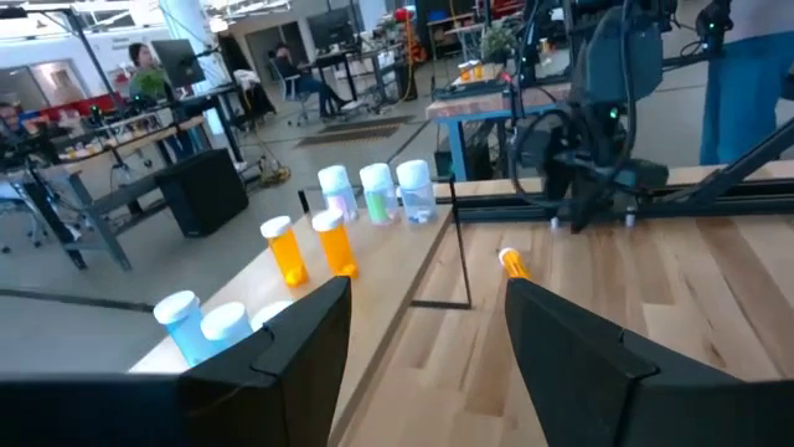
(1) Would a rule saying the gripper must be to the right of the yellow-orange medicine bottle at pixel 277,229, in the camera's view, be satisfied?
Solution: yes
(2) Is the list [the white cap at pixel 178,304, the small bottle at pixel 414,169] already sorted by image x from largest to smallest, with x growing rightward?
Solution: no
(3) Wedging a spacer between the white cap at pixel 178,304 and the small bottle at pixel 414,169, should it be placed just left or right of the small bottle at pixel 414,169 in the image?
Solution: left
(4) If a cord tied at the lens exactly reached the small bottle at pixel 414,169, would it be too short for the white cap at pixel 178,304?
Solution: no
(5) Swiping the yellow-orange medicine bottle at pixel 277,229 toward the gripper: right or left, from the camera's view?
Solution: right
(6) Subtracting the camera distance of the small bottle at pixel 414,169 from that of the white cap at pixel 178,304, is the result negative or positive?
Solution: negative
